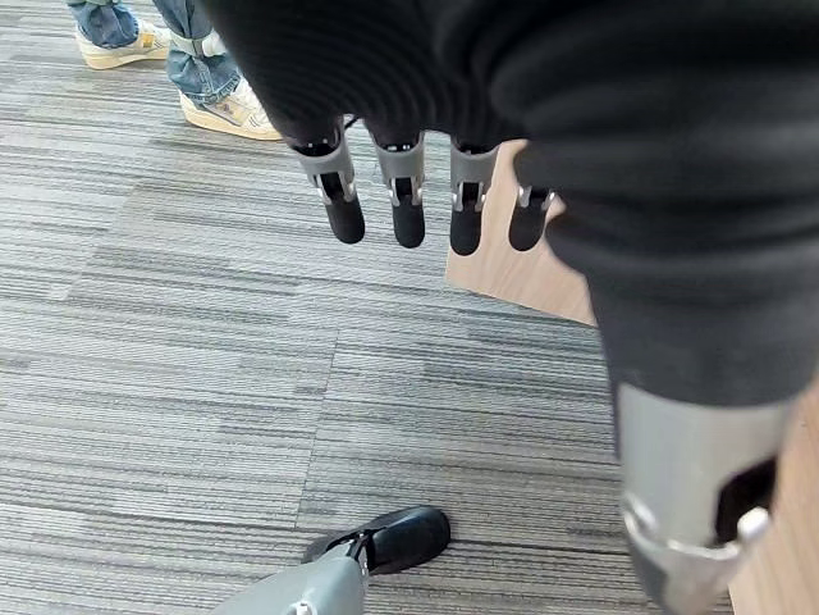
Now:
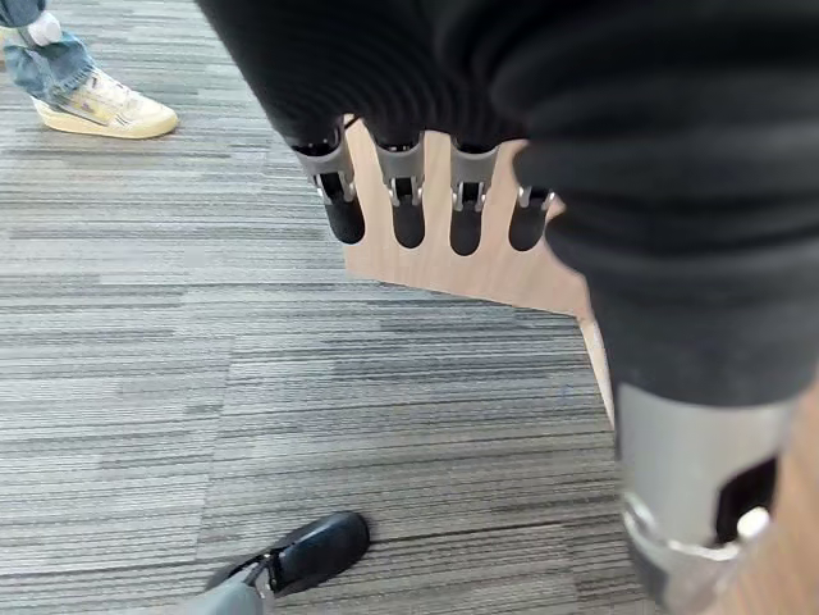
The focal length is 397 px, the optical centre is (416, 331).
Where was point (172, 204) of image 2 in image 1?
[291, 202]
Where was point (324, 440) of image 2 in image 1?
[412, 435]
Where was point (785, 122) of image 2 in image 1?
on the gripper
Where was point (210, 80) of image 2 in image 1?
hidden
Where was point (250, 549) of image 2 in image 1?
[342, 525]
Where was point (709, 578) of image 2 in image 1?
on the gripper
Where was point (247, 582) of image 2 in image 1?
[352, 556]
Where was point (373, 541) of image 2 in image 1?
[452, 539]
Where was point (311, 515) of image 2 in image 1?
[397, 504]
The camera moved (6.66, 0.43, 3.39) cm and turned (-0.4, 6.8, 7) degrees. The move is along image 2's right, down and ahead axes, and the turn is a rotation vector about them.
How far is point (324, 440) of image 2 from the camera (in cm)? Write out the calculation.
Same point in image 1: (412, 435)
Lens distortion: small
Corrected for the turn = (412, 435) rotated by (0.4, -6.8, -7) degrees = (377, 435)
Disparity in x = 377 − 324 = 53 px
Pixels from centre = 377 − 416 = -39 px
Depth = (focal length × move right − pixels from centre × move ahead) ÷ disparity = (397 × 6.66 − (-39) × 3.39) ÷ 53 = (2644.02 − (-132.21)) ÷ 53 = 2776.23 ÷ 53 = 52.4 cm
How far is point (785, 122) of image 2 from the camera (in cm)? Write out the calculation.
Same point in image 1: it moves with the camera, so can't triangulate
Estimated depth ≈ 4.3 cm
